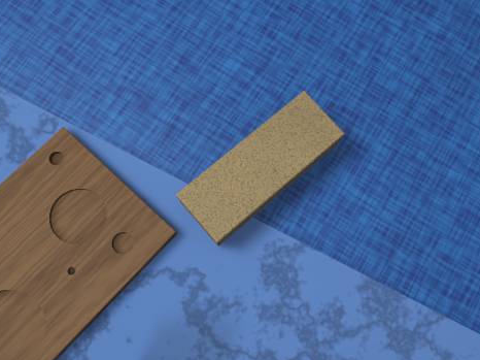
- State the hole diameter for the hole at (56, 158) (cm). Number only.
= 1
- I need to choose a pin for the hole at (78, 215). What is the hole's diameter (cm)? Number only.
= 4
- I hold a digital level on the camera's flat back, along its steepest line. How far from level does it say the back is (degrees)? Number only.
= 14
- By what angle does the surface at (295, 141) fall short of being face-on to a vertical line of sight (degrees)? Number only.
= 0
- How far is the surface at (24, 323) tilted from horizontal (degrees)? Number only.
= 0
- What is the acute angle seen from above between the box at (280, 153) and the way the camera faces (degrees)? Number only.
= 46
